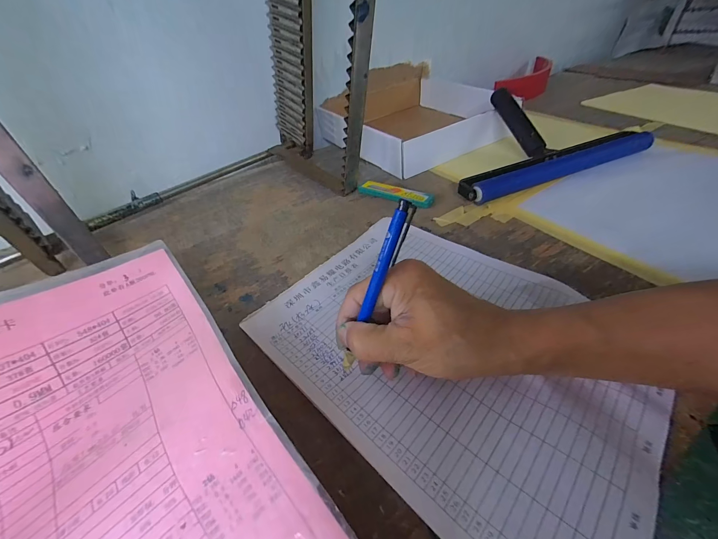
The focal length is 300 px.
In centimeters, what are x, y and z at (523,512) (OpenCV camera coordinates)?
(8.7, 12.9, 16.1)

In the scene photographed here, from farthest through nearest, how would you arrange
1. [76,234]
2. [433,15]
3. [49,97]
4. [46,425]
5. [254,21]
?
[433,15] > [254,21] > [49,97] > [76,234] > [46,425]

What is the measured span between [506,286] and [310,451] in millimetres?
215

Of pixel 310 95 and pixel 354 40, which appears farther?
pixel 310 95

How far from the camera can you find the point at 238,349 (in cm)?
25.7

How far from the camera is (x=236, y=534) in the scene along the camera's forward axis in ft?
0.447

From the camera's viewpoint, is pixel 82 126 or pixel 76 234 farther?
pixel 82 126

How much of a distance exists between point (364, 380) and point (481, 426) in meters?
0.084

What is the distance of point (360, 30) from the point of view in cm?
29.7

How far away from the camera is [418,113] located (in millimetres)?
707

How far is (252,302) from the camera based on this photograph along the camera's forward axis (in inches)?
11.95

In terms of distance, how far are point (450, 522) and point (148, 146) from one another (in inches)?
23.91

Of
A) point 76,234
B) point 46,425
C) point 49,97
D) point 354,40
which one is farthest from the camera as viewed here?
point 49,97

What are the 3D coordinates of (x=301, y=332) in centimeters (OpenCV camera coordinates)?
(-5.1, 5.6, 26.9)

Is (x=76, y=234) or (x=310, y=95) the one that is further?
(x=310, y=95)

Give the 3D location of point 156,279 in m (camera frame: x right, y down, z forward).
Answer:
(-0.146, 0.007, 0.218)

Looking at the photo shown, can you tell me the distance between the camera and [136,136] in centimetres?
47.4

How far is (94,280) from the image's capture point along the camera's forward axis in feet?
0.673

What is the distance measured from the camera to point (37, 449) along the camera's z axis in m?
0.161

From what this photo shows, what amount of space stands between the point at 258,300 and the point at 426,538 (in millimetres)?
228

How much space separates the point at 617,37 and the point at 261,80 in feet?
4.281

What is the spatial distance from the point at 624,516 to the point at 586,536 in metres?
0.023

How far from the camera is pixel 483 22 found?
0.727 meters
